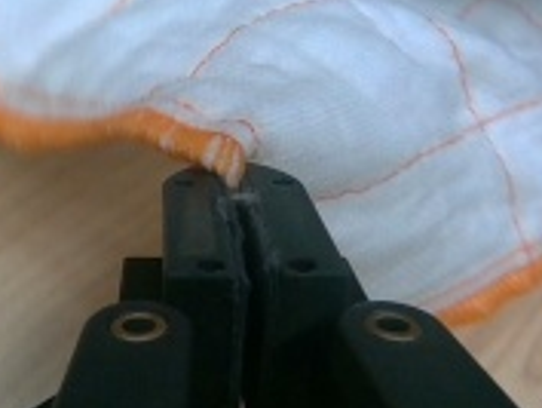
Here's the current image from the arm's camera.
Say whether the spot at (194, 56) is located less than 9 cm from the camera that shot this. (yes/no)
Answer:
no
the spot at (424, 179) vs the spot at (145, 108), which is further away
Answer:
the spot at (424, 179)
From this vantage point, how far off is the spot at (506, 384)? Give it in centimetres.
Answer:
16.8 cm
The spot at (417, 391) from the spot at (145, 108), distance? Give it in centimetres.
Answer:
9.9 cm
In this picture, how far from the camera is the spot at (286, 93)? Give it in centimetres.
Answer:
15.7 cm
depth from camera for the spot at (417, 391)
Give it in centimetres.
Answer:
6.7 cm
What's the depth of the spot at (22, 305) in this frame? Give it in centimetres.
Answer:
15.7 cm
